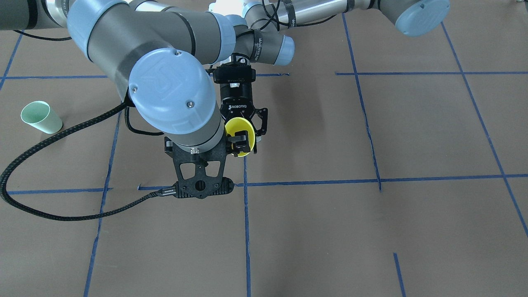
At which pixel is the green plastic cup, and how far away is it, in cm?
(38, 114), 85.5 cm
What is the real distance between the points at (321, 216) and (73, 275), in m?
0.664
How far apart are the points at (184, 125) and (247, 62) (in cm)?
42.6
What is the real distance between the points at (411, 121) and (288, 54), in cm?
51.1
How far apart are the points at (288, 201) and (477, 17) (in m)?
1.131
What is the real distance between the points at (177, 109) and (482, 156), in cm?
101.0
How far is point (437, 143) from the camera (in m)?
0.921
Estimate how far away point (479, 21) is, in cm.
117.0
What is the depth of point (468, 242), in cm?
79.0
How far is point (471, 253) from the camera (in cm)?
78.0
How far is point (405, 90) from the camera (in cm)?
100.7
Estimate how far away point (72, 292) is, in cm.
70.2
